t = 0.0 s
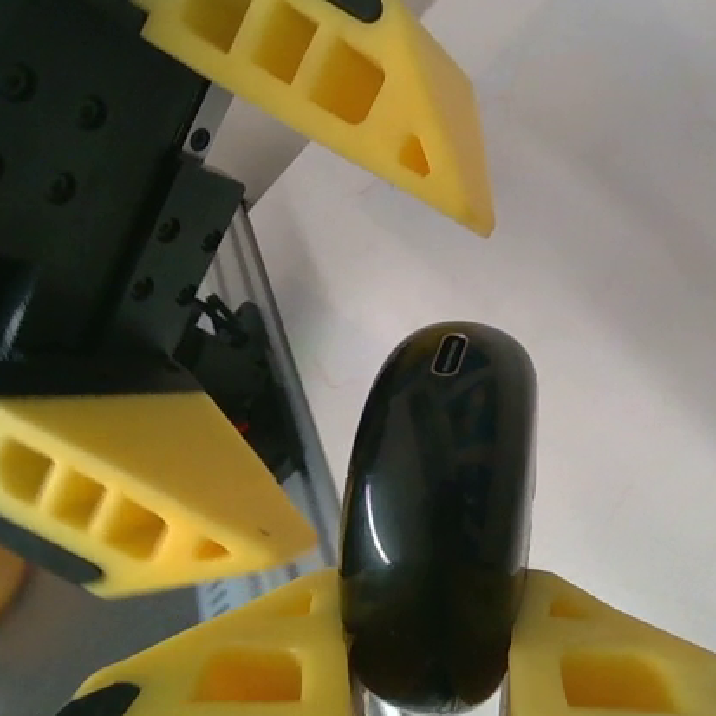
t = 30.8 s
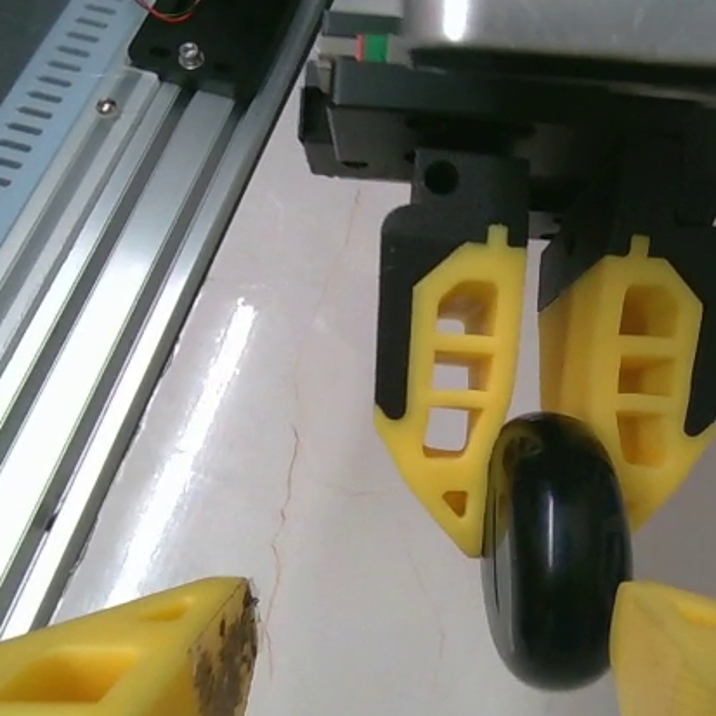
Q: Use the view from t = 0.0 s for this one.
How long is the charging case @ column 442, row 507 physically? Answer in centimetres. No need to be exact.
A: 4 cm
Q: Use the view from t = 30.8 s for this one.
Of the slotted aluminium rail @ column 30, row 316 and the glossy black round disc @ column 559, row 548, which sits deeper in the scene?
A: The slotted aluminium rail
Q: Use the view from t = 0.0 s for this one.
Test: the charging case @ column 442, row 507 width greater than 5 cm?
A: No
